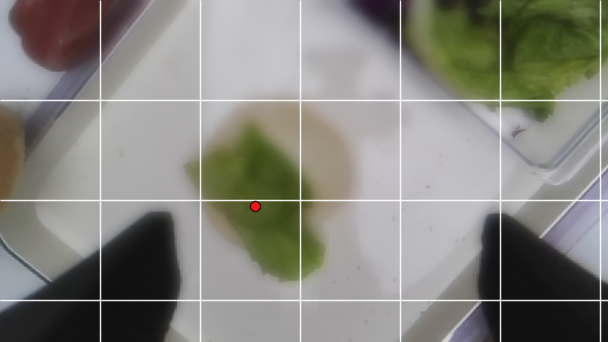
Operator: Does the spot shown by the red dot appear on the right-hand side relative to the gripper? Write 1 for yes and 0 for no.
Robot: 0
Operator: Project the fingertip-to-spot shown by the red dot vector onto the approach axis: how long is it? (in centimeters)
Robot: 14.3
